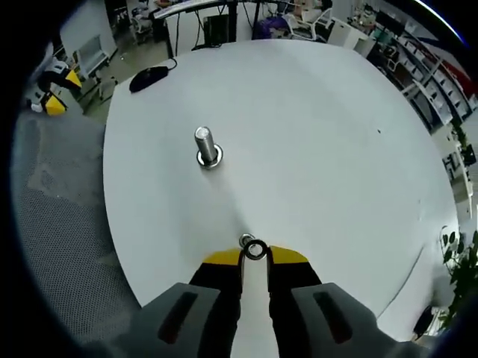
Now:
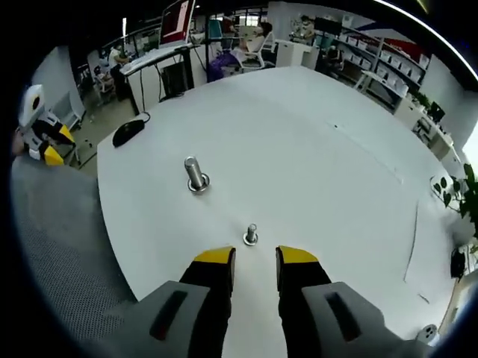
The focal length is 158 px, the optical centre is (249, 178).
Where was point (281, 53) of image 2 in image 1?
[335, 32]
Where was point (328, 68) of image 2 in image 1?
[379, 62]
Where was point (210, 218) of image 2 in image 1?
[213, 200]
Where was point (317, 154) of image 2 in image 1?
[352, 157]
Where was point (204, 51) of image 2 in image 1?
[254, 9]
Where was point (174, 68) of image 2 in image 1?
[217, 19]
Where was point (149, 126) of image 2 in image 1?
[172, 75]
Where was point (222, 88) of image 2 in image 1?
[265, 49]
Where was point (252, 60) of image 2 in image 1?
[304, 29]
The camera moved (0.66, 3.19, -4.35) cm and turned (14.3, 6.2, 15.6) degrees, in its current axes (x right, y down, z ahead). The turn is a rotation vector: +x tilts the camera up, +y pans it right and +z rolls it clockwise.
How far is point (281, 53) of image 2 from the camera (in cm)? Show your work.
Same point in image 1: (335, 32)
Lens distortion: too large to triangulate
Depth by eye ≈ 254.3 cm
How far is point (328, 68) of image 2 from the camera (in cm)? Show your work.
Same point in image 1: (379, 62)
Lens distortion: too large to triangulate
Depth by eye ≈ 303.2 cm
